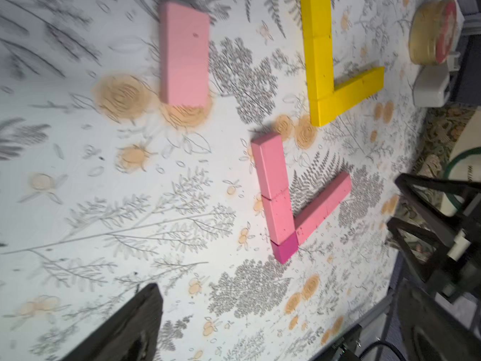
Set the gripper width for the pink block seen at x=185, y=24: how wide is it?
Answer: 3.1 cm
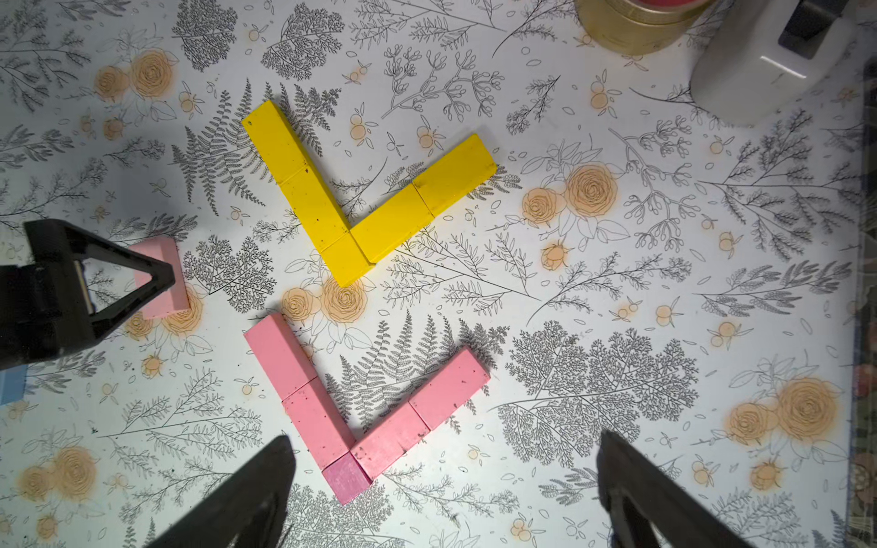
Set the gripper width for the small magenta cube seen at x=345, y=476: how wide is it?
Answer: 2.9 cm
